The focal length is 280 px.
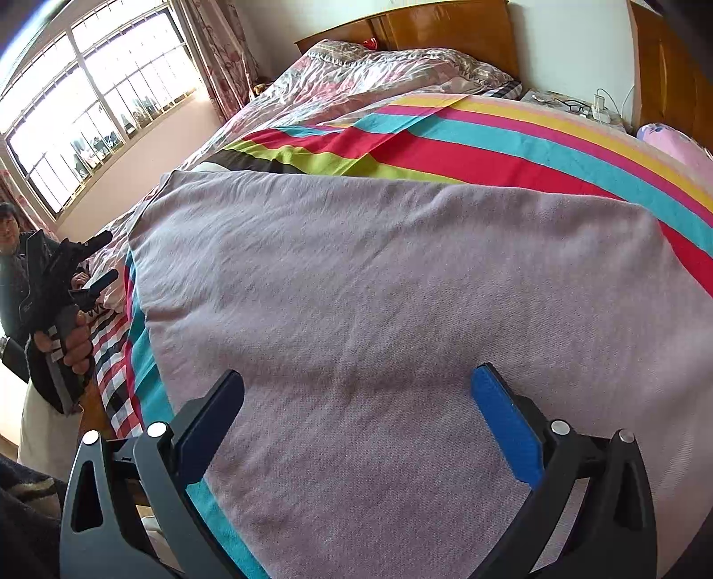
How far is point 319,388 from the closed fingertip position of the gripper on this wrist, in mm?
26

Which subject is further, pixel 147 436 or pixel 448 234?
pixel 448 234

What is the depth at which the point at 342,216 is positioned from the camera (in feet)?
0.65

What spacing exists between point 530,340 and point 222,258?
0.23 m

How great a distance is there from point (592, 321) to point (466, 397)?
0.08 meters

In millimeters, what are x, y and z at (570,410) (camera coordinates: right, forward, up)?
(96, 88, -52)

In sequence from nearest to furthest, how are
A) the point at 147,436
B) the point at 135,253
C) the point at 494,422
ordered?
1. the point at 147,436
2. the point at 494,422
3. the point at 135,253

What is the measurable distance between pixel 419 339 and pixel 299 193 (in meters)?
0.16

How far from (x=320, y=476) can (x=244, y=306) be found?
0.404 feet

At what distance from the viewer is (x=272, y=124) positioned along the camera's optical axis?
1044 mm

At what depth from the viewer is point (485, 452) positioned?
94 mm

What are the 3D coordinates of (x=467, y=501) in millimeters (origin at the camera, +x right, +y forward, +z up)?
(45, 84, -86)

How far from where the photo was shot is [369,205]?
7.59 inches

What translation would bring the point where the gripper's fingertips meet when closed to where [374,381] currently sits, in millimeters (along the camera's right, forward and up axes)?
(6, 1, -6)

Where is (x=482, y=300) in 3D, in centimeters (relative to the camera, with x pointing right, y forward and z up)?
(6.6, 13.5, -0.3)

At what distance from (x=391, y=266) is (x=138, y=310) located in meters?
0.29

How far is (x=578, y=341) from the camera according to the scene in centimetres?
10.3

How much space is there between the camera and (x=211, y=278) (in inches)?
8.05

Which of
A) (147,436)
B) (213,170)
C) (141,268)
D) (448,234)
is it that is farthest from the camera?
(213,170)

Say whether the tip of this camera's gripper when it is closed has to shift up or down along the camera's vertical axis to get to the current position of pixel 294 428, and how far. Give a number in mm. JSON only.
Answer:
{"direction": "down", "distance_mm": 32}

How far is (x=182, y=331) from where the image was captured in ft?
0.60

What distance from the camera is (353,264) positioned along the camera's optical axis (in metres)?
0.17

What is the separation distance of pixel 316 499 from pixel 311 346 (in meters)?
0.08

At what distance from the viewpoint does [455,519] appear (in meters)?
0.08

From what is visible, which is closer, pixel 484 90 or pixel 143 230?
pixel 143 230

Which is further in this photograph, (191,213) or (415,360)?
(191,213)

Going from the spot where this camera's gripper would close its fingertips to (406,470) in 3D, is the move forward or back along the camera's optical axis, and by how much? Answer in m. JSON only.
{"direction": "back", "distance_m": 0.029}
